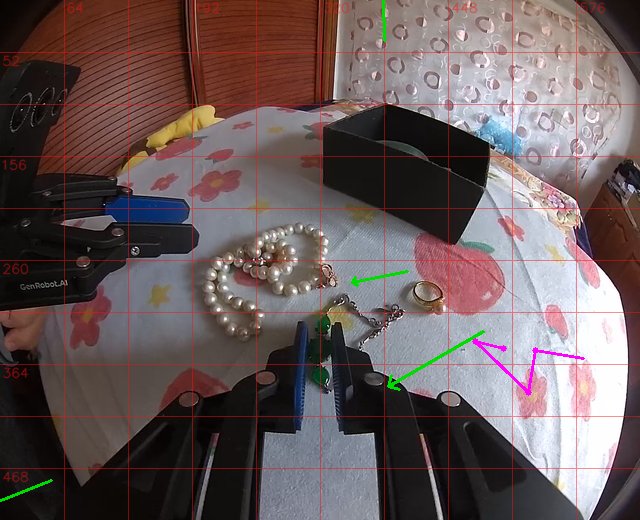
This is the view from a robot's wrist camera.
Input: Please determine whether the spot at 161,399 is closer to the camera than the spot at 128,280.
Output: Yes.
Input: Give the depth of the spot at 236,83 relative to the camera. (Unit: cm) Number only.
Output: 75.1
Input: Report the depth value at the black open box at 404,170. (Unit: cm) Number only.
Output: 15.9
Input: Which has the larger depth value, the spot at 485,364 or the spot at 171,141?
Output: spot at 171,141
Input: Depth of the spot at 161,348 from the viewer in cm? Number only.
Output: 11.7
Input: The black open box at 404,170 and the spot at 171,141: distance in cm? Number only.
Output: 60.8
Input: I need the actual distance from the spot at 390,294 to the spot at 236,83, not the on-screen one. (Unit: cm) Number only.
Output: 100.8
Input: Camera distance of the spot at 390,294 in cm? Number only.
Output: 14.6
